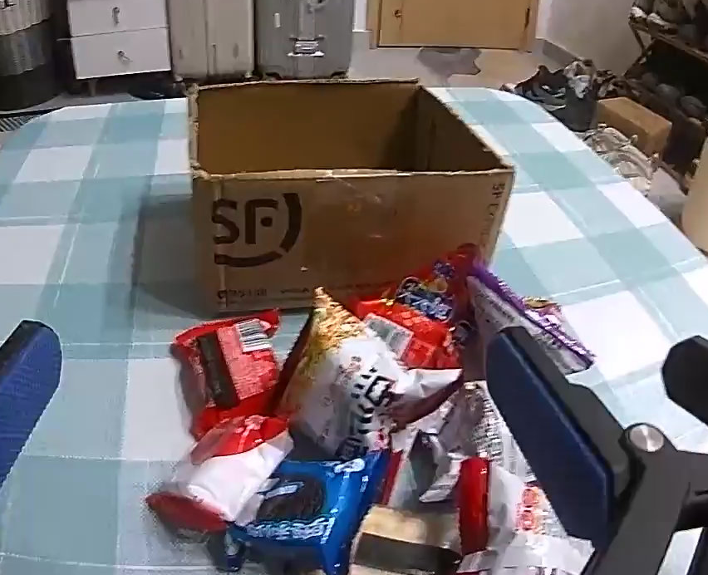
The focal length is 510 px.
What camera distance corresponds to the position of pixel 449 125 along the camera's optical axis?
421mm

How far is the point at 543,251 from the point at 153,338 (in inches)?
13.30

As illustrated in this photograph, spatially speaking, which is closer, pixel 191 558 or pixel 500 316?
pixel 191 558

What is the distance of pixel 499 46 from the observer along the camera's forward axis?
8.413 ft

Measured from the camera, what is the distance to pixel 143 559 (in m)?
0.224

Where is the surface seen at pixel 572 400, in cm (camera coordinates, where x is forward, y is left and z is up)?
(8.7, -4.0, -2.2)

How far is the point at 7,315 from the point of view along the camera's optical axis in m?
0.324

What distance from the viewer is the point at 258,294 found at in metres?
0.362

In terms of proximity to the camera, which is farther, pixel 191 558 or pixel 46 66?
pixel 46 66

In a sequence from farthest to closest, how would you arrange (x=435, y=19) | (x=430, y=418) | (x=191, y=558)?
(x=435, y=19)
(x=430, y=418)
(x=191, y=558)

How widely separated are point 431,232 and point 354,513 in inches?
8.11

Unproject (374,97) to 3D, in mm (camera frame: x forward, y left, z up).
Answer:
(457, -22, 176)

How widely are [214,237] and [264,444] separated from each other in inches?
5.88

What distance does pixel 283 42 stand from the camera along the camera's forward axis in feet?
5.651

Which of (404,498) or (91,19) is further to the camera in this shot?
(91,19)

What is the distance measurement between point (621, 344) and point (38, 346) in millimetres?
397

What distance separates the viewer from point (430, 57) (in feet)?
7.589

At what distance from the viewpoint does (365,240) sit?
1.157ft

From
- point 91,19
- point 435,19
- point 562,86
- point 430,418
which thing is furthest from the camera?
point 435,19

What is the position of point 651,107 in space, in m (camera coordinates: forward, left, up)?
(1.654, -1.179, 0.614)

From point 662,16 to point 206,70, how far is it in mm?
1769

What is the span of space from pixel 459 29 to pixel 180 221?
2.464 metres

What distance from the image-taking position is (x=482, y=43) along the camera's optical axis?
2.512 meters
